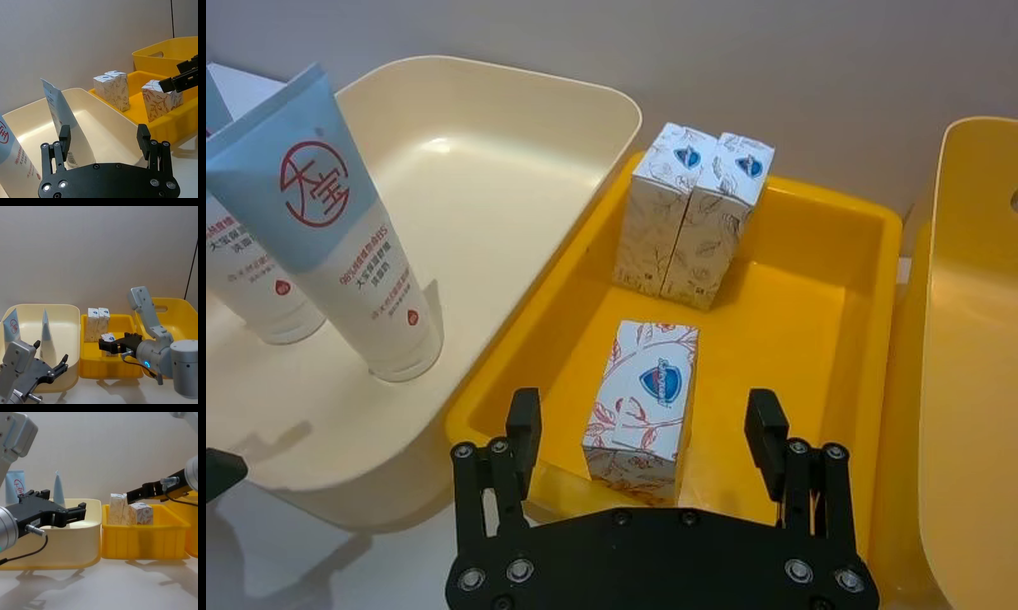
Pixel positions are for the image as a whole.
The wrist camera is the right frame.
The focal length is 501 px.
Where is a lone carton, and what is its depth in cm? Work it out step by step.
Location: (644, 394)
Endpoints: (625, 489), (651, 322)
Span in pixels = √((651 - 625)² + (489 - 322)²) = 169 px
Actual span ≈ 6.9 cm
Depth = focal length × actual span / span in pixels = 501 × 6.9 / 169 = 20.5 cm
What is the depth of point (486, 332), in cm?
34.2
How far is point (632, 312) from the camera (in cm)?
34.7
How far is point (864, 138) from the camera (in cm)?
34.0
